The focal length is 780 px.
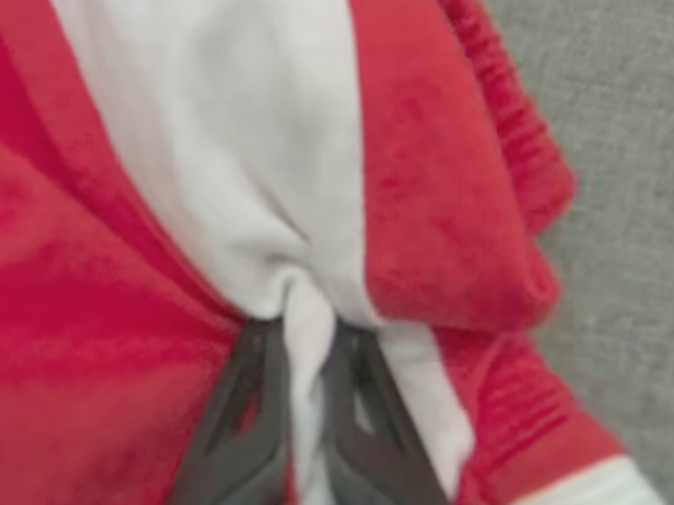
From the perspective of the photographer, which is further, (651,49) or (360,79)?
(651,49)

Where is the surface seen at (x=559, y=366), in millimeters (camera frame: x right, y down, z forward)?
(27, 14, 94)

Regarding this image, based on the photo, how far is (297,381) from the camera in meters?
0.088

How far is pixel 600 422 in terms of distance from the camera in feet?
0.298

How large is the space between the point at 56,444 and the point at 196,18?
0.053 m

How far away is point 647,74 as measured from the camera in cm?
11.7

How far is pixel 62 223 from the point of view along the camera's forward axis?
3.83 inches

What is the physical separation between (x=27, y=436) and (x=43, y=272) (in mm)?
21

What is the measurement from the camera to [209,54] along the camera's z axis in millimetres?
91

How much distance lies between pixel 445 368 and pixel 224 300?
0.028m

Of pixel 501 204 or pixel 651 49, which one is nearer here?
pixel 501 204

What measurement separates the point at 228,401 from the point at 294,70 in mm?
38

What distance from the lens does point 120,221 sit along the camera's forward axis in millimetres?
100

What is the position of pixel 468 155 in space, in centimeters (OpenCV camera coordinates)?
(1.4, -1.1, 8.8)

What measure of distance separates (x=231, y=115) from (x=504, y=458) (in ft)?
0.165

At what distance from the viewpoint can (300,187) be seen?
9.1 centimetres

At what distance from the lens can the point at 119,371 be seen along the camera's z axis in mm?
93

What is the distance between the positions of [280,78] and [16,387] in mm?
49

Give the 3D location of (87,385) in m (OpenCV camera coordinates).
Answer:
(-0.030, 0.016, 0.091)

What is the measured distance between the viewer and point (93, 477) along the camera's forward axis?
0.278ft

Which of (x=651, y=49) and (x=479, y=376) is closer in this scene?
(x=479, y=376)
